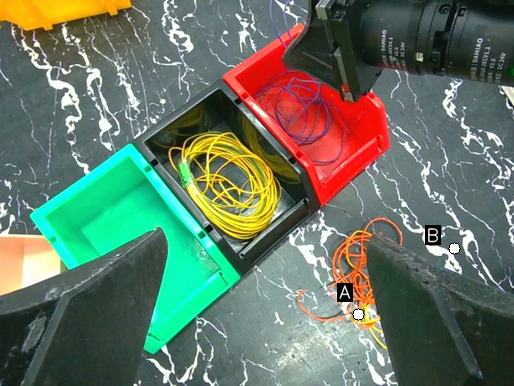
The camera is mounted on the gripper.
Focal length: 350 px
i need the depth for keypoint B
Approximately 42.8 cm

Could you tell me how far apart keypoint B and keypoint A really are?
Approximately 15.2 cm

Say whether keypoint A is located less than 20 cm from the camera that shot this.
No

